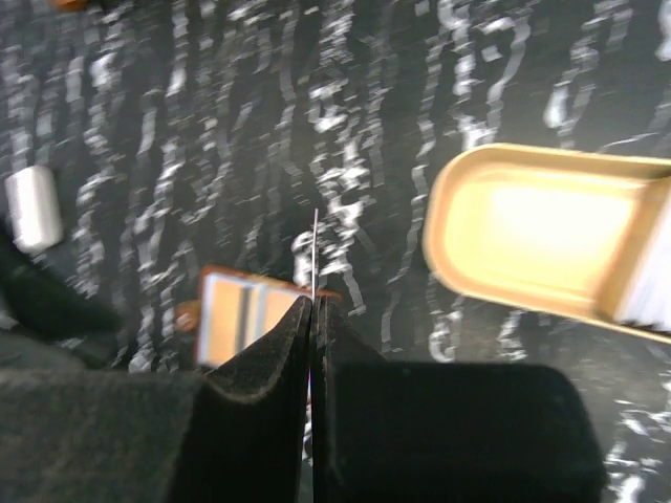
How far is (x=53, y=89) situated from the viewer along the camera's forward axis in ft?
1.742

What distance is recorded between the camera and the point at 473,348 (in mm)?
321

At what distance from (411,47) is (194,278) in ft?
1.006

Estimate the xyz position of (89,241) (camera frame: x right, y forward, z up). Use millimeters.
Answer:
(-310, 514, 18)

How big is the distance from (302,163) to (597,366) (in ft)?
0.927

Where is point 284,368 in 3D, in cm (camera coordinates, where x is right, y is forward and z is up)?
(-1.0, 8.2, -2.3)

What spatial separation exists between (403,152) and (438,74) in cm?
6.5

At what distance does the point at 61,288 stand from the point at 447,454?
1.103 ft

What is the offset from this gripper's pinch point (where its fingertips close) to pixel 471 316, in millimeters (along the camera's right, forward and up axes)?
(113, 171, -31)

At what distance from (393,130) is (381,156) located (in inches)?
0.92

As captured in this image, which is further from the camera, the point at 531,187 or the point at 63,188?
the point at 63,188

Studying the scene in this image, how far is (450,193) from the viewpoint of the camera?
317 mm

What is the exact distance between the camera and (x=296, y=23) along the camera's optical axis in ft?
1.226

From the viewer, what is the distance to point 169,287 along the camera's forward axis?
0.458 m

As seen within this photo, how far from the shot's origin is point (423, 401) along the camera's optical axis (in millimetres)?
32

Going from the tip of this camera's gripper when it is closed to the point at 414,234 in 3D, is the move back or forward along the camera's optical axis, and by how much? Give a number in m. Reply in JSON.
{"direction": "forward", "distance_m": 0.187}

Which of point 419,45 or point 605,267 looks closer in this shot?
point 605,267

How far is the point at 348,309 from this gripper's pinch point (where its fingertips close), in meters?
0.219

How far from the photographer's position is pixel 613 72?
273 mm

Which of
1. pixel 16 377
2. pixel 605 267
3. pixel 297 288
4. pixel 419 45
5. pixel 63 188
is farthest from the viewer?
pixel 63 188

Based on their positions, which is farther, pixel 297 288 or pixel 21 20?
pixel 21 20

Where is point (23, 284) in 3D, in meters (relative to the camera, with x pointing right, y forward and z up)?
(-0.205, 0.267, -0.019)

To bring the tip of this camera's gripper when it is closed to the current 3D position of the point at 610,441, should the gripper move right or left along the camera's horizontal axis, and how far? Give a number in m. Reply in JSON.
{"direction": "right", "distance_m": 0.029}

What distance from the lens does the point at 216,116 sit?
41.8cm

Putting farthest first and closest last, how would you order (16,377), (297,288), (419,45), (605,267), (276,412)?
(297,288), (419,45), (605,267), (276,412), (16,377)

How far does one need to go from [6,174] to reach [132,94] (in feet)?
0.905

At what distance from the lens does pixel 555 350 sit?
11.66 inches
